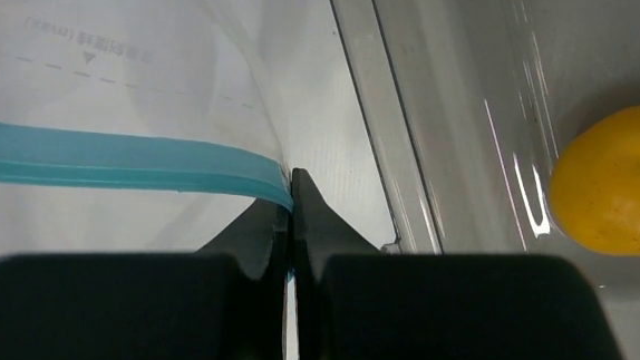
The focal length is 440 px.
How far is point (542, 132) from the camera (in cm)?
23.6
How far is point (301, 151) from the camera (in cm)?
30.5
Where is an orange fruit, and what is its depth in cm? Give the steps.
Location: (599, 178)
Edges: (598, 123), (598, 251)
Size in pixels = 251 - 123 = 128 px
Actual size ≈ 5.8 cm
Depth = focal length × actual size / size in pixels = 440 × 5.8 / 128 = 19.9 cm
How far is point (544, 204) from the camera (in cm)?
24.5
